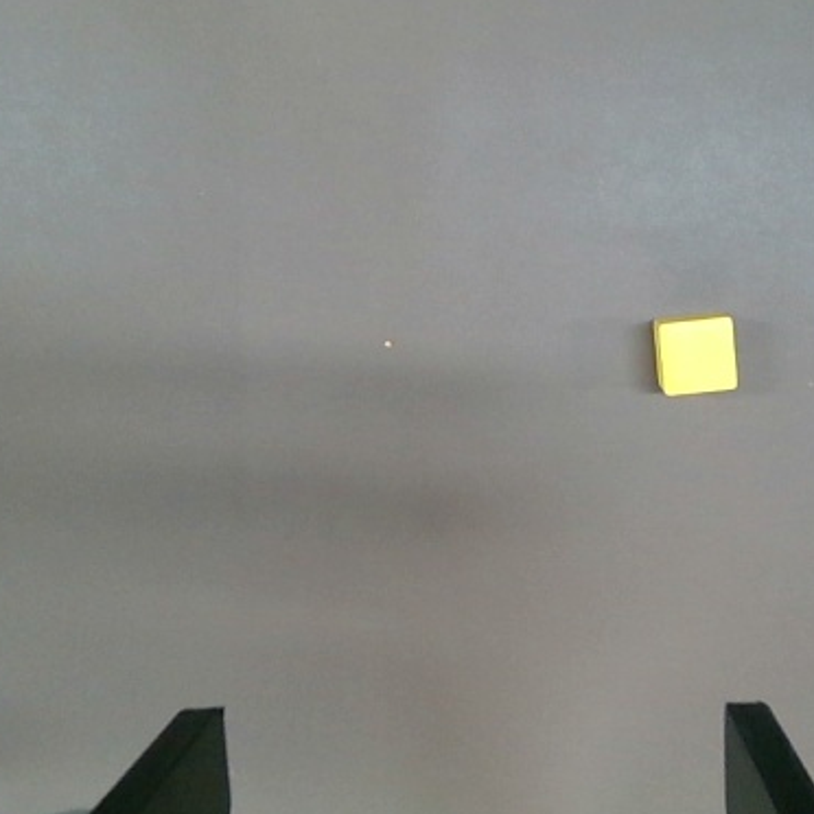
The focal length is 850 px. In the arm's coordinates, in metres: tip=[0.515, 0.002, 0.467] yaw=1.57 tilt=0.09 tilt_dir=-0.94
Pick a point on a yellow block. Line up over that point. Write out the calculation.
Yellow block: at (694, 349)
Where the gripper would land: (556, 386)
Offset right in the picture ≈ 0.096 m
Offset up in the picture ≈ 0.032 m
Picture right, in the arm's axes = (cos(yaw), sin(yaw)) = (cos(1.57), sin(1.57)) = (0.001, 1.000)
Picture up, in the arm's axes = (-sin(yaw), cos(yaw)) = (-1.000, 0.001)
Move = offset right × picture right + offset up × picture up = 0.096 × (0.001, 1.000) + 0.032 × (-1.000, 0.001) = (-0.032, 0.096) m
Goal = tip + move = (0.515, 0.002) + (-0.032, 0.096) = (0.483, 0.098) m
Distance to move = √((-0.032)² + 0.096²) = 0.101 m
Already lined up (within 0.02 m)? 0.101 ≥ 0.02, so no
